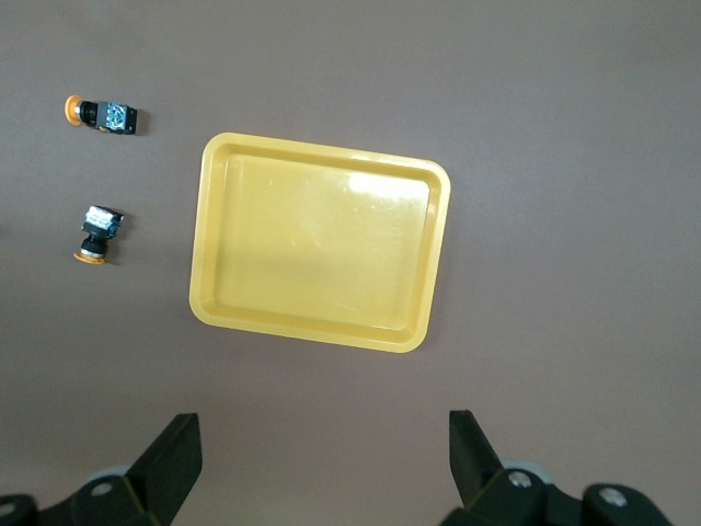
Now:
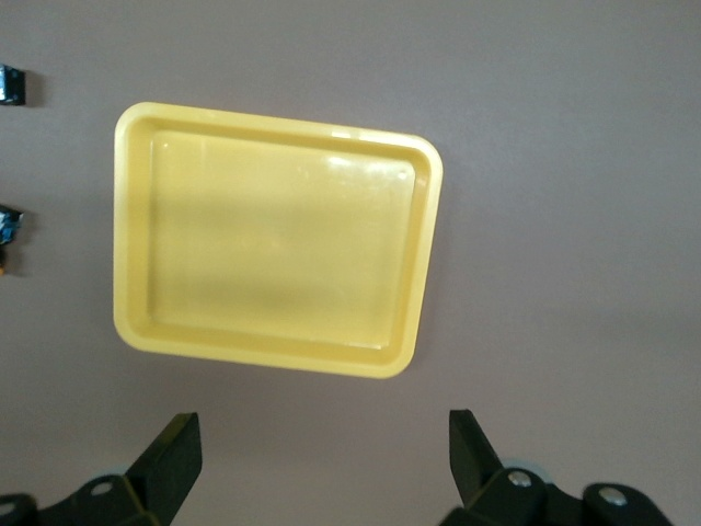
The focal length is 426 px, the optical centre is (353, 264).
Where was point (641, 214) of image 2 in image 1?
[609, 225]
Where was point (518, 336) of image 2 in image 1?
[512, 324]
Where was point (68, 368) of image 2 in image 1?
[146, 341]
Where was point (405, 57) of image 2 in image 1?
[422, 102]
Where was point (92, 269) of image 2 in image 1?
[173, 260]
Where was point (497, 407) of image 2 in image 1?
[495, 383]
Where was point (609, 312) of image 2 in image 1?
[587, 305]
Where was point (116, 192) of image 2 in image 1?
[200, 199]
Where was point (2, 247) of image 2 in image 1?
[106, 241]
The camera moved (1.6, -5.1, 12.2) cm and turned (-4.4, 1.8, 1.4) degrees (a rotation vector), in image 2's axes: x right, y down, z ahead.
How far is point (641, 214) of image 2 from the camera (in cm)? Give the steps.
Same point in image 1: (609, 225)
Lens distortion: small
Without the rotation = (609, 225) rotated by (4.4, -1.8, -1.4) degrees = (592, 187)
Parallax in x = 592 − 641 = -49 px
Pixels from centre = 592 − 353 = 239 px
Depth = (focal length × move right − pixels from centre × move ahead) ÷ parallax = (426 × 1.6 − 239 × 12.2) ÷ (-49) = (681.6 − 2915.8) ÷ (-49) = -2234.2 ÷ (-49) = 45.6 cm
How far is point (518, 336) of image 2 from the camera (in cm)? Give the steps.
Same point in image 1: (512, 324)
Lens distortion: small
Without the rotation = (512, 324) rotated by (4.4, -1.8, -1.4) degrees = (497, 287)
Parallax in y = 287 − 336 = -49 px
Pixels from centre = 287 − 264 = 23 px
Depth = (focal length × move down − pixels from centre × move ahead) ÷ parallax = (426 × (-5.1) − 23 × 12.2) ÷ (-49) = (-2172.6 − 280.6) ÷ (-49) = -2453.2 ÷ (-49) = 50.1 cm
